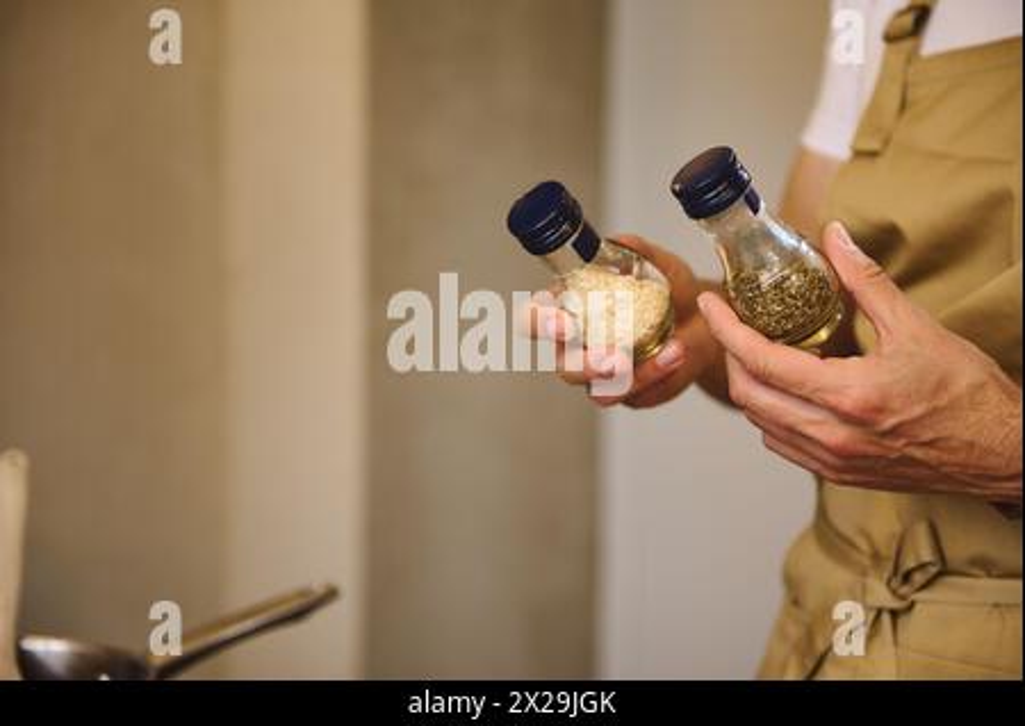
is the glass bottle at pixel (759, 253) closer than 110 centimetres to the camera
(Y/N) Y
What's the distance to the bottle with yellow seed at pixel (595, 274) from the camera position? Roughly 84.7 centimetres
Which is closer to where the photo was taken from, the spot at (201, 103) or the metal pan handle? The metal pan handle
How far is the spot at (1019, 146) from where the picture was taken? Roughly 97.5 centimetres
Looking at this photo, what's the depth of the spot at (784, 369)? Roughly 82.8 centimetres
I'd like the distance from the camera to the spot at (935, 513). Roughly 101.7 centimetres
